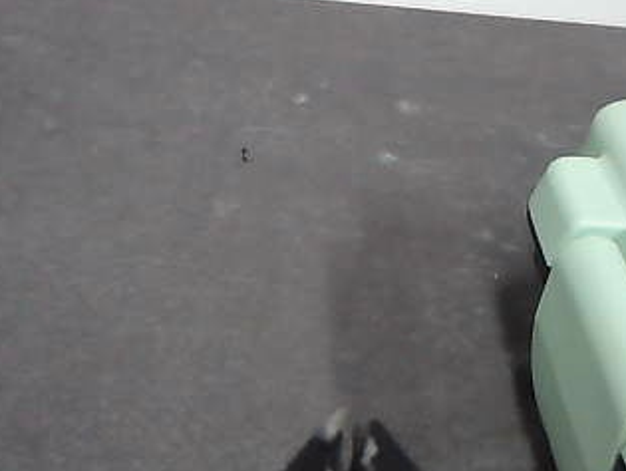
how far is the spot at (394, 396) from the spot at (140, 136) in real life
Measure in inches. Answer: It comes to 9 in.
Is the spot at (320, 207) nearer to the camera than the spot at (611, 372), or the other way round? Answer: The spot at (611, 372) sits closer.
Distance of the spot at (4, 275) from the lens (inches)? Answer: Its depth is about 14 in.
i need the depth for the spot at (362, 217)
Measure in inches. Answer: About 16 in from the camera.
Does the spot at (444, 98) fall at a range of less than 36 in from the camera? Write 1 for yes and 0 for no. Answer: 1
